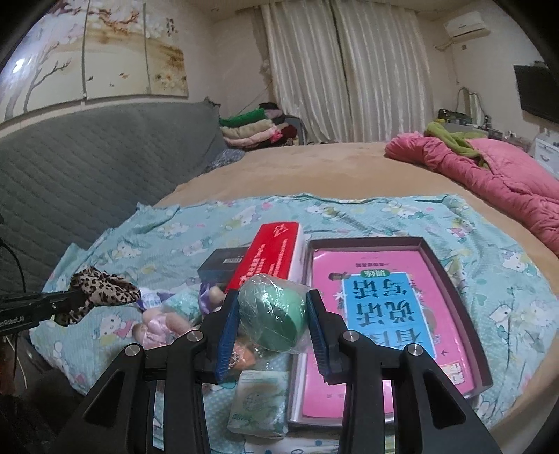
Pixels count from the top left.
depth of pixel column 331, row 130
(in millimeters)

approx. 2518mm

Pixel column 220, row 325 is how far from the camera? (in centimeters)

approx. 8.6cm

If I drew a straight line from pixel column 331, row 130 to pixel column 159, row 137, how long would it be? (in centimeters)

approx. 222.6cm

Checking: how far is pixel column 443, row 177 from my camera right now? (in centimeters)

approx. 69.6cm

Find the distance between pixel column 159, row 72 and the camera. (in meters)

approx. 1.122m

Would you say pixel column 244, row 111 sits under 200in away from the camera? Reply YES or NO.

YES

